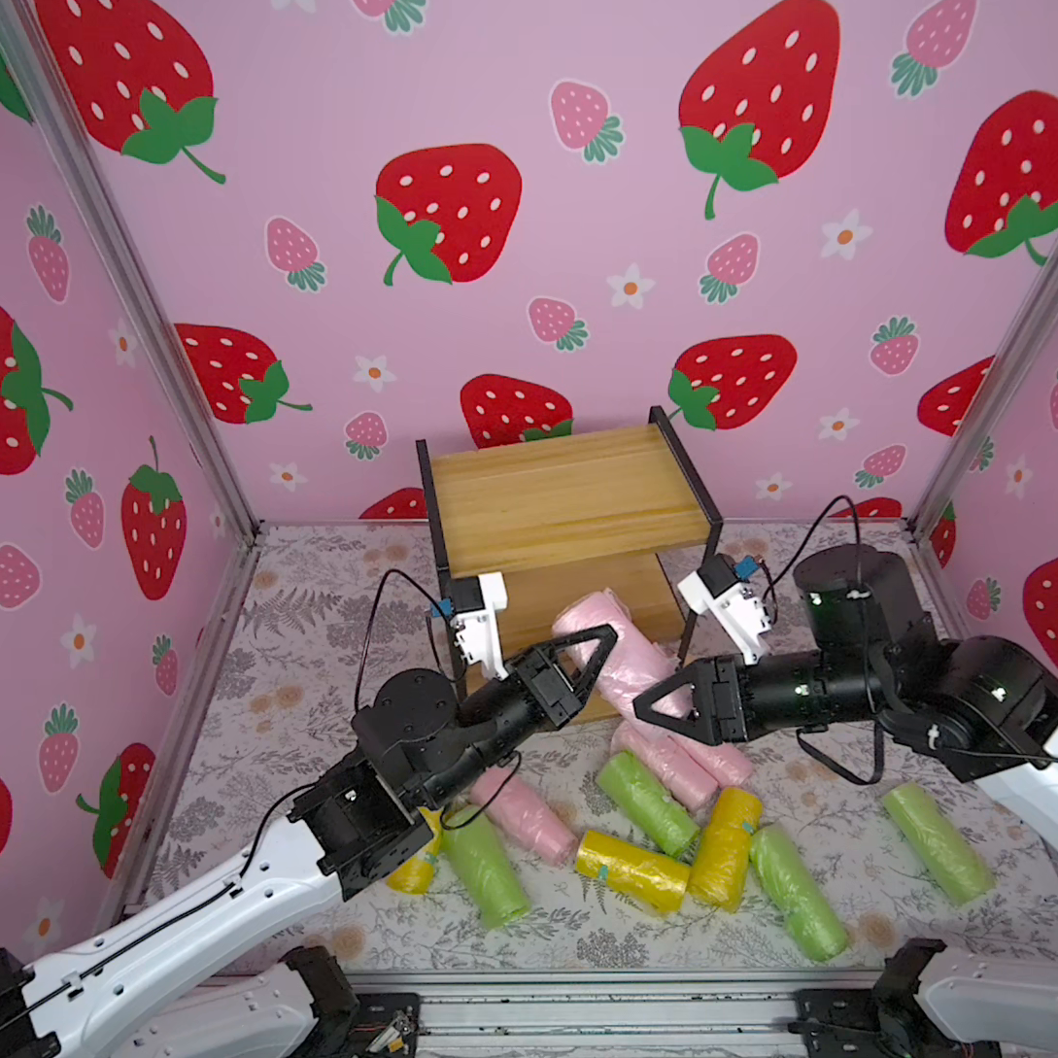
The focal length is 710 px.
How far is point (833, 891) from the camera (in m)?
0.848
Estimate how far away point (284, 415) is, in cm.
109.6
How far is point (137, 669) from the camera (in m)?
0.982
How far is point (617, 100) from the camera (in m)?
0.793
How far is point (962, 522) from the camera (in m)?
1.178
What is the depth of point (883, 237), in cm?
90.7
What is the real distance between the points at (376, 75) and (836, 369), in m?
0.714
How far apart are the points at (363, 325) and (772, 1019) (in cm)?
99.9
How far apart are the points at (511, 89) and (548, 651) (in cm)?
63.8
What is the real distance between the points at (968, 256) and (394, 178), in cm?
73.4
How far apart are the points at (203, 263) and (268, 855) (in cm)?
78.3
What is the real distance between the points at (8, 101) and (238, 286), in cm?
27.2
